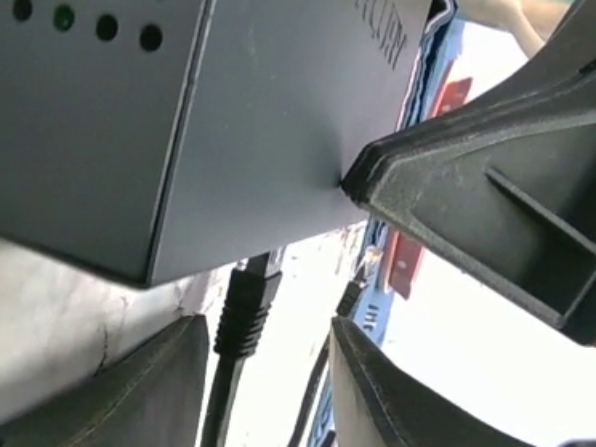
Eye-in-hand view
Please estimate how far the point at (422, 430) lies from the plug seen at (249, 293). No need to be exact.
~7 cm.
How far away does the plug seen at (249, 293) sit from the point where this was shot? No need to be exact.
~15 cm.
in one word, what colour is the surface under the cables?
white
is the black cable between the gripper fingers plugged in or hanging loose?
it looks plugged into the edge of the dark grey box.
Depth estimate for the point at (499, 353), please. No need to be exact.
~75 cm.
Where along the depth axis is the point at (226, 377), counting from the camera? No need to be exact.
~15 cm.
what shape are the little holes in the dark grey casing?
small and round
